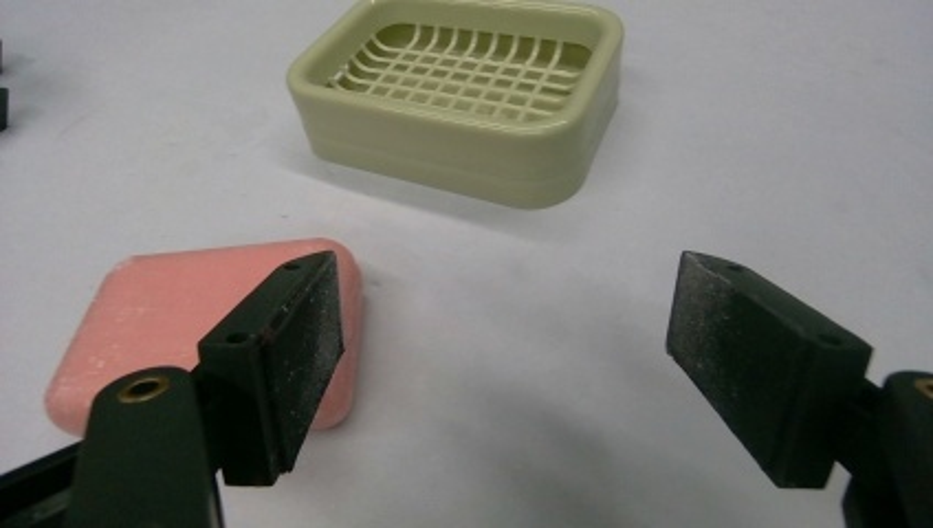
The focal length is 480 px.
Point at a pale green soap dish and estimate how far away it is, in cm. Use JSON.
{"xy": [454, 93], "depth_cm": 20.1}
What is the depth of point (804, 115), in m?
0.186
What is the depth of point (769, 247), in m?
0.153
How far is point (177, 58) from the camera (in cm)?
27.8
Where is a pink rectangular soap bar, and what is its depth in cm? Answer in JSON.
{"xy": [170, 293], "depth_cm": 13.6}
